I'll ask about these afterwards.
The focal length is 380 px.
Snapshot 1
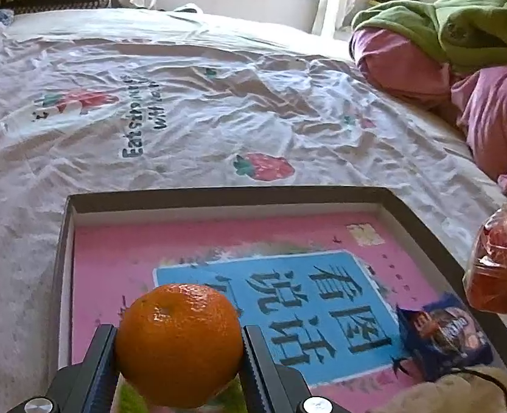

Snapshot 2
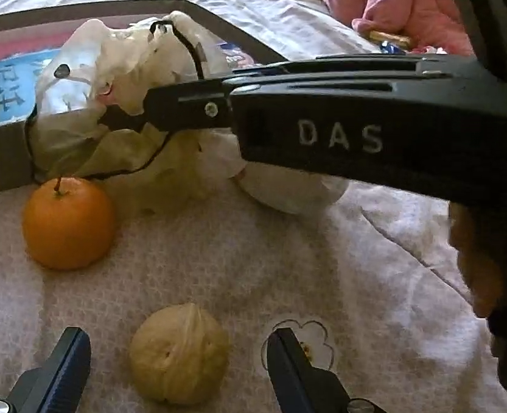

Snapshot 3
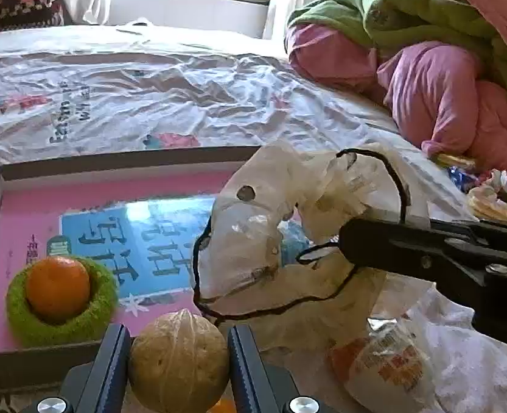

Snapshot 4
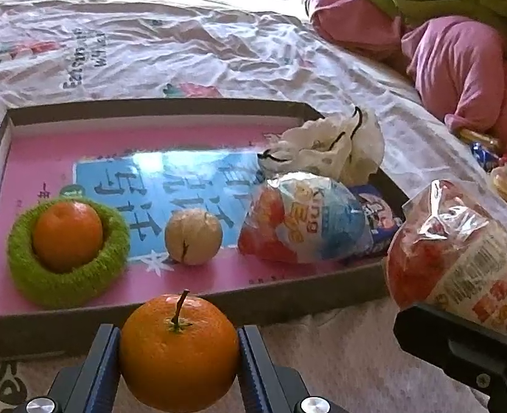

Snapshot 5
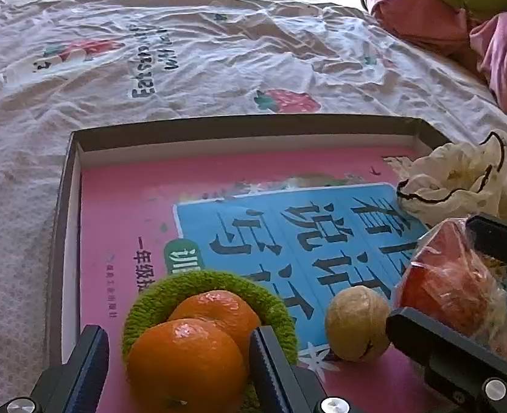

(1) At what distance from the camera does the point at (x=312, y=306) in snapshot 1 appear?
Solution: 26.0 centimeters
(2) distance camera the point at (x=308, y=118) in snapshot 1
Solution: 58.6 centimeters
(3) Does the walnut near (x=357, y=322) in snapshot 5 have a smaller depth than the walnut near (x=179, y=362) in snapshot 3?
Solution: no
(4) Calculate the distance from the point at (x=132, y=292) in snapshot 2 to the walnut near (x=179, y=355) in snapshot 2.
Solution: 4.0 centimeters
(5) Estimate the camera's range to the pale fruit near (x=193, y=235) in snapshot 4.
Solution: 20.3 centimeters
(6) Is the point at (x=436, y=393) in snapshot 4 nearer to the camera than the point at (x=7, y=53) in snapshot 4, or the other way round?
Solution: the point at (x=436, y=393) in snapshot 4
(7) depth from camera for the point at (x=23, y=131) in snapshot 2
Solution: 14.9 centimeters
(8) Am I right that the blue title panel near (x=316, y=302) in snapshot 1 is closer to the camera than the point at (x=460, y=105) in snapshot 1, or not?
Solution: yes
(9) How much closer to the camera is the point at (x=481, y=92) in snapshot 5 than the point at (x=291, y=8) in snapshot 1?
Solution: 210.8 centimeters
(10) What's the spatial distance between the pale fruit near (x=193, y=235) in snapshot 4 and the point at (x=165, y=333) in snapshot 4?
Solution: 10.5 centimeters
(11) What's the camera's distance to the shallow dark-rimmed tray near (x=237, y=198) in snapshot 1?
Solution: 32.2 centimeters
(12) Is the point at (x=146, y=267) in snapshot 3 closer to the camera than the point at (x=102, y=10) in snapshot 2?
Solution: yes
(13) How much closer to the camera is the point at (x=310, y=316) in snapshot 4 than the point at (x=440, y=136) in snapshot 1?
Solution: 50.7 centimeters
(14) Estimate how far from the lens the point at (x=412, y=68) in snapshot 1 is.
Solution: 86.1 centimeters
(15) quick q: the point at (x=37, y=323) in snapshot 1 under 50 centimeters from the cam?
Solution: yes
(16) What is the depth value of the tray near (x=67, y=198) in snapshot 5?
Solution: 19.0 centimeters
